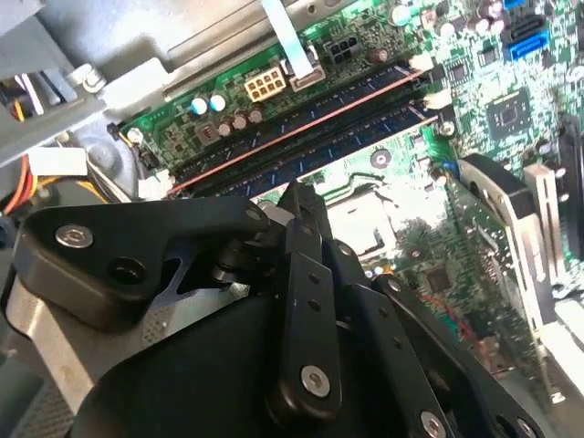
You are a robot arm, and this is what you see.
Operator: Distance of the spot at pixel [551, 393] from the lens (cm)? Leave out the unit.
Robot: 22.2
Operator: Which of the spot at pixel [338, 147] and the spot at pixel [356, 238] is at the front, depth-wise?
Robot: spot at pixel [338, 147]
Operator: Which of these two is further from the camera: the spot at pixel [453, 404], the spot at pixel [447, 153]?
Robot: spot at pixel [447, 153]
